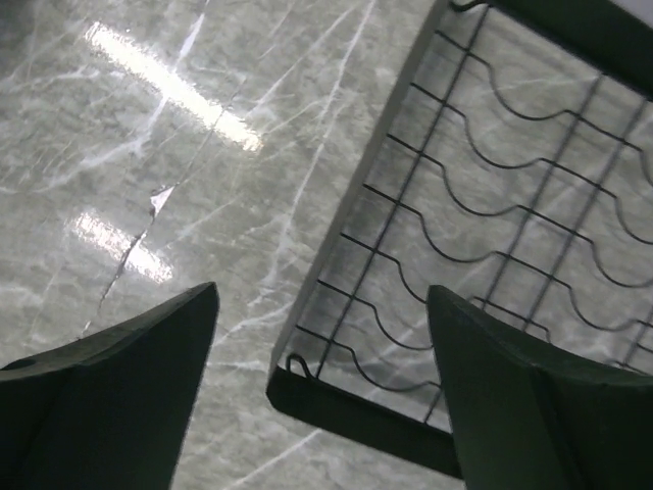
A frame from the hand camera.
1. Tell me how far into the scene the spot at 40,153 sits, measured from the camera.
10.4 inches
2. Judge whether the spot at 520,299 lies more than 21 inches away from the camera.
nope
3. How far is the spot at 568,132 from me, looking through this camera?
11.5 inches
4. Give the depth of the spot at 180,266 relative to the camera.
11.2 inches
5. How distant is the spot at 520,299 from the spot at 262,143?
9.0 inches
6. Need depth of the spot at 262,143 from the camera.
10.8 inches
